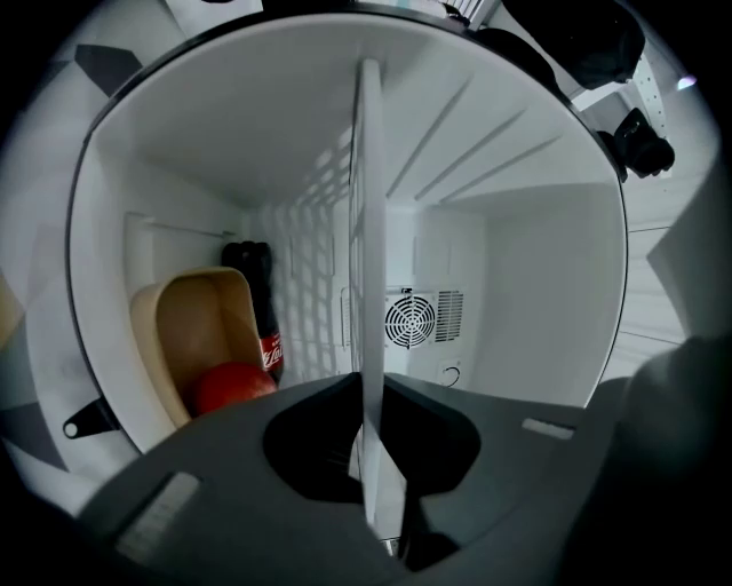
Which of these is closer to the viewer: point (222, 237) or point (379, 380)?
point (379, 380)
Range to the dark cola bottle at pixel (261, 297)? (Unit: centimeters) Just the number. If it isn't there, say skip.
19
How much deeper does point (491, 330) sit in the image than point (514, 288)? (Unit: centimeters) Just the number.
4
